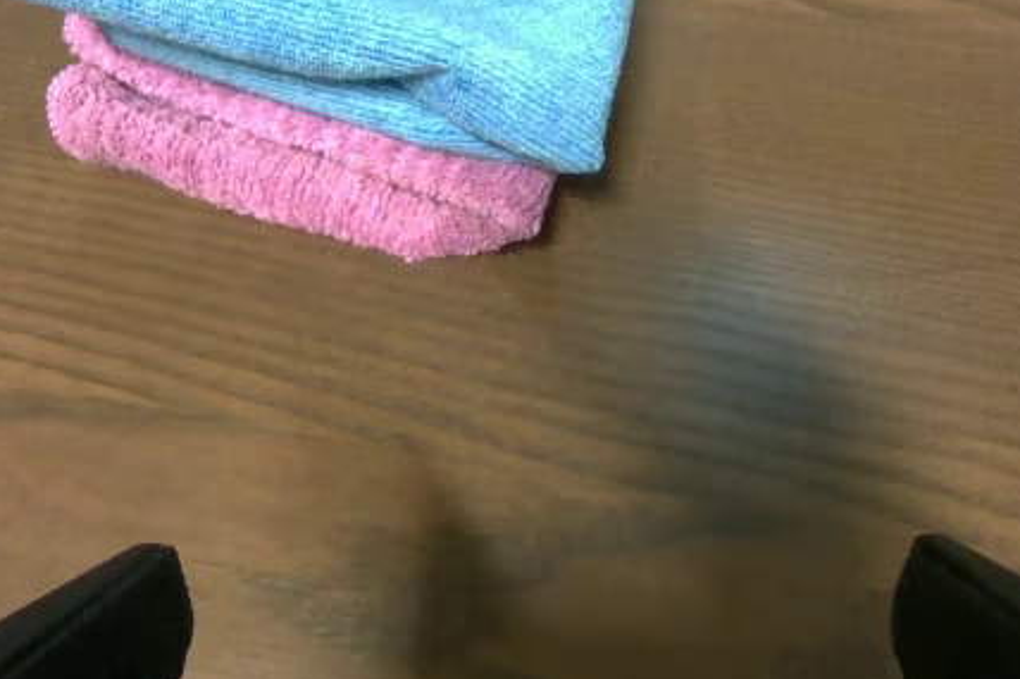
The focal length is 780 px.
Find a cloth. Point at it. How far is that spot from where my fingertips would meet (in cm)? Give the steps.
Where the fingertips would meet: pixel (520, 578), depth ≈ 9.5 cm
Cloth: pixel (280, 163), depth ≈ 21.5 cm
Ahead = object depth - fingertip depth = 21.5 - 9.5 = 12.0 cm
Right of the fingertips ≈ -6.8 cm
Down from the fingertips ≈ -7.3 cm
Straight-line distance = √(ahead² + right² + down²) = √(12.0² + (-6.8)² + (-7.3)²) = 15.6 cm
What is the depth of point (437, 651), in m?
0.171
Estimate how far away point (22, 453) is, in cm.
19.6
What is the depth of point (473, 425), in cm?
19.7
